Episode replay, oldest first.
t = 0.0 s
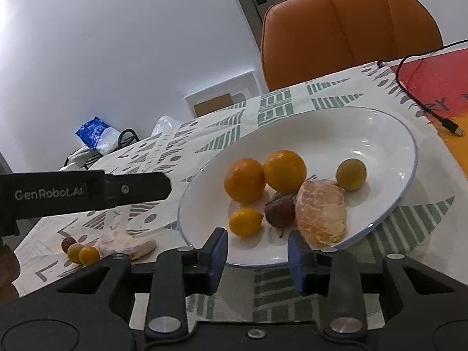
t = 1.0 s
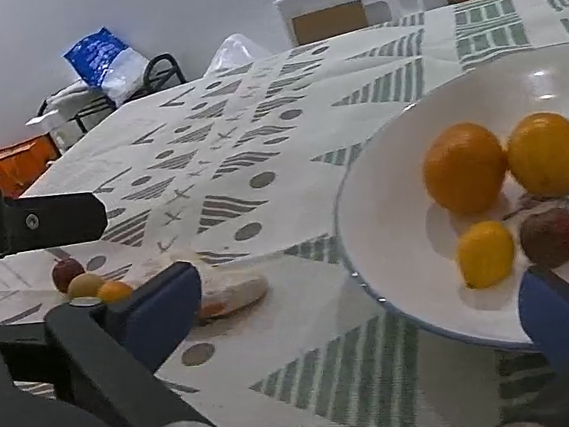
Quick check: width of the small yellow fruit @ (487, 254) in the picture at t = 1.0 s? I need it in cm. roughly 2.4 cm
